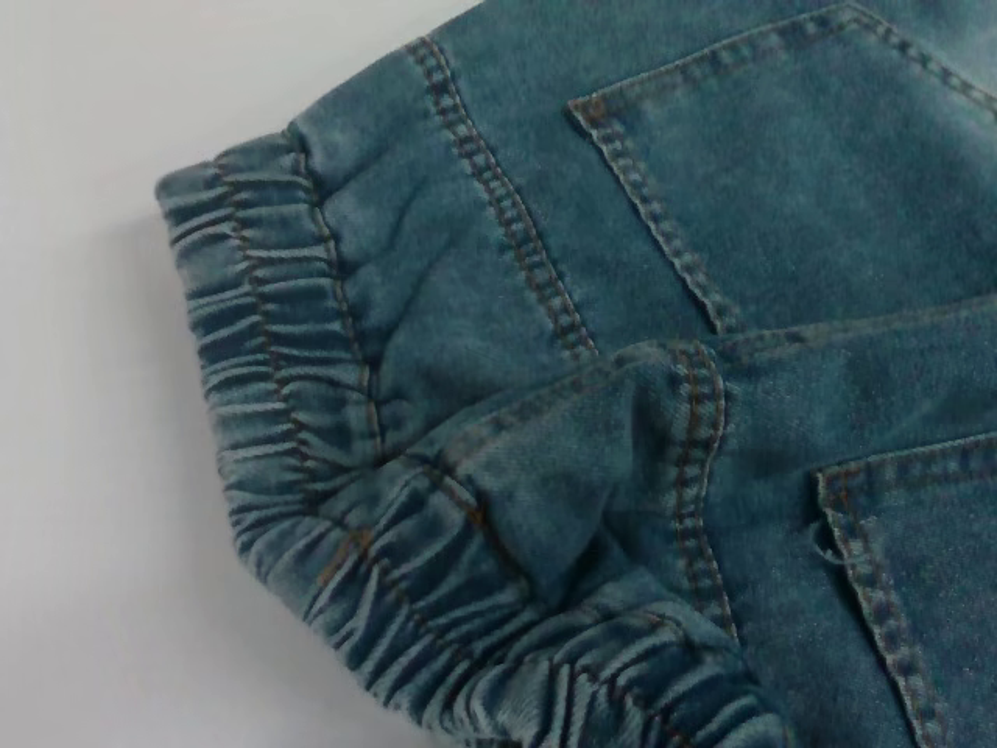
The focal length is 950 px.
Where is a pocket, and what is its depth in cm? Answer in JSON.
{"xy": [912, 515], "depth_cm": 28.3}
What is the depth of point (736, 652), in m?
0.259
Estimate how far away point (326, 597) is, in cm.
25.5
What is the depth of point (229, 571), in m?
0.268
